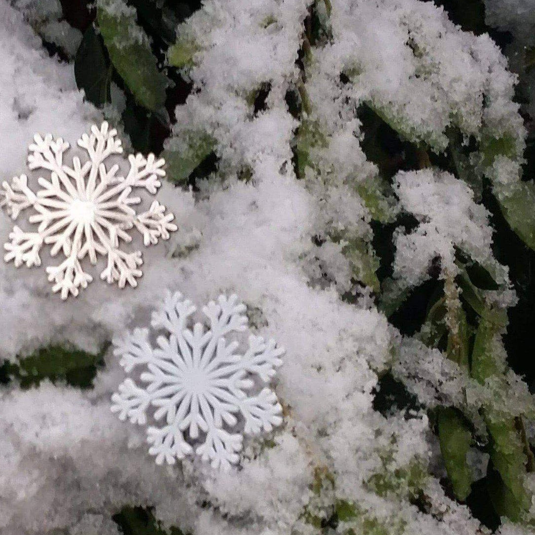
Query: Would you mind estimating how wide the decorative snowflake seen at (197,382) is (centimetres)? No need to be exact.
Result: 3
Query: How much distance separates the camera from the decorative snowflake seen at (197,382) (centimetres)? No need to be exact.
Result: 22
